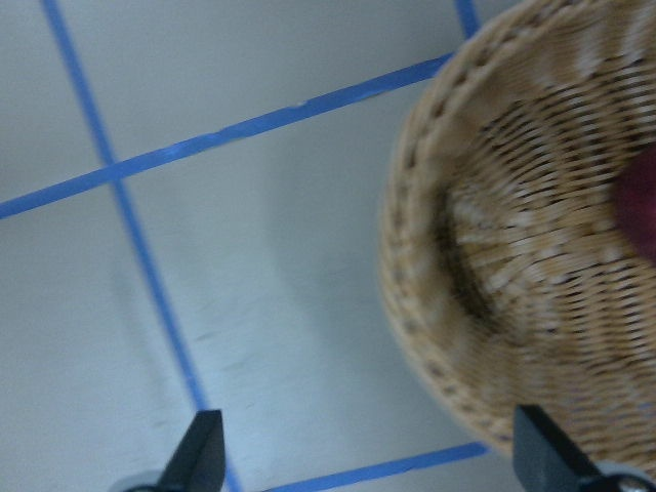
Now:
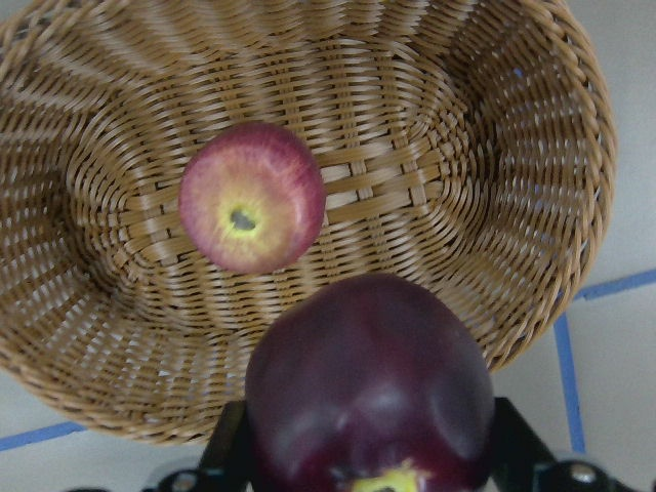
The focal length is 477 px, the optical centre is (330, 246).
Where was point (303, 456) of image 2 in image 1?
out of view
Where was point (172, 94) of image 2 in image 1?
[572, 104]
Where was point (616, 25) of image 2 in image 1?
out of view
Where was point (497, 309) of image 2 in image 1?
out of view
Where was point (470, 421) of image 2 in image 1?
moved
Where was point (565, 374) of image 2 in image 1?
out of view
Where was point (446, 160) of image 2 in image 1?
out of view
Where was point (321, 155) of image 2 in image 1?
out of view
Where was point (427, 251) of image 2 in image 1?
out of view
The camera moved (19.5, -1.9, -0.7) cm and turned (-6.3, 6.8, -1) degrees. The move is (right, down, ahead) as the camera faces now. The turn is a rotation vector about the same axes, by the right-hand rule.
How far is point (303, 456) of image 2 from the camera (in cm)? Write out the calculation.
Same point in image 1: out of view, so can't triangulate
Depth ≈ 11.1 cm
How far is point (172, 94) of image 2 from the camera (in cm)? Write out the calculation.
Same point in image 1: (572, 104)
Lens distortion: small
With the camera's turn undone = (572, 104) rotated by (6.3, -6.8, 1) degrees = (515, 58)
Shift in x = 515 - 172 = 343 px
Pixels from centre = 515 - 330 = 185 px
Depth = (focal length × move right - pixels from centre × move ahead) / shift = (477 × 19.5 - 185 × (-0.7)) / 343 = (9301.5 - (-129.5)) / 343 = 9431 / 343 = 27.5 cm
